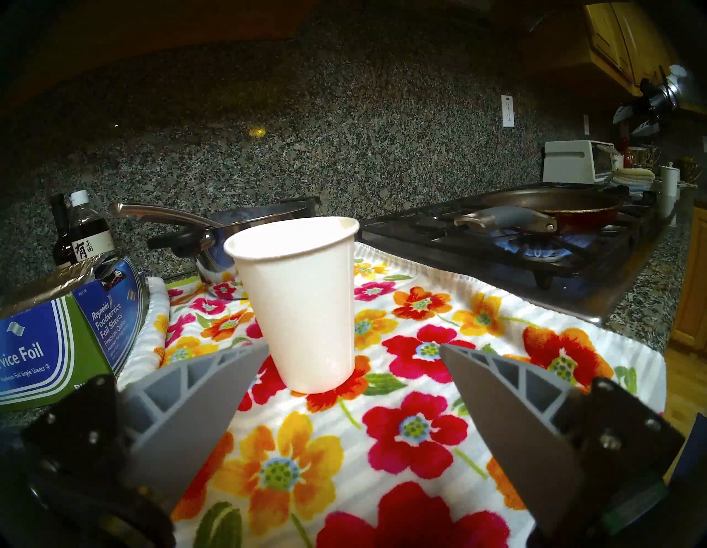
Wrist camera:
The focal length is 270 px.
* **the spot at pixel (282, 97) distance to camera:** 0.54 metres.
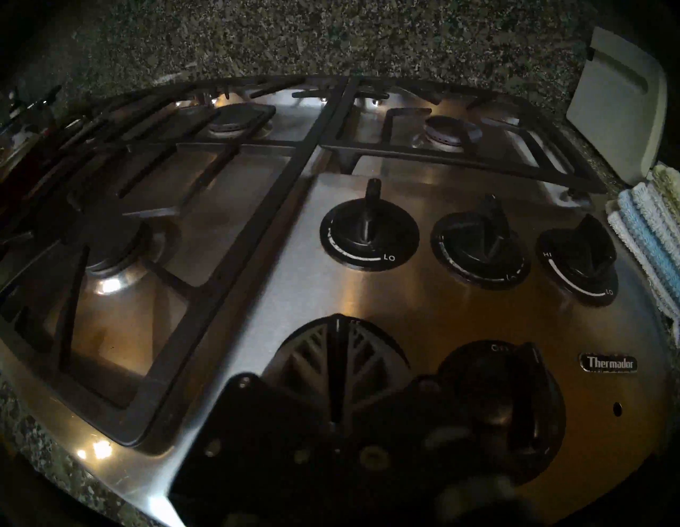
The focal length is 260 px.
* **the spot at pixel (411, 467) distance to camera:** 0.05 metres.
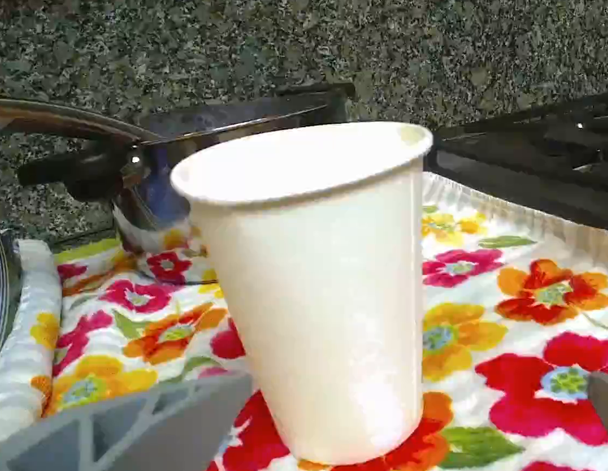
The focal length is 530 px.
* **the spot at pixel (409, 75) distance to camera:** 0.66 metres.
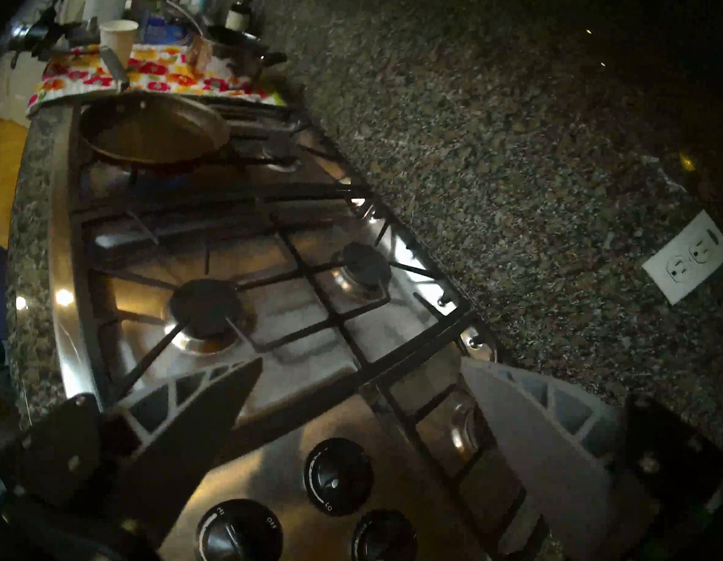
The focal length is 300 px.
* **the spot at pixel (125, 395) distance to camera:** 0.21 metres.
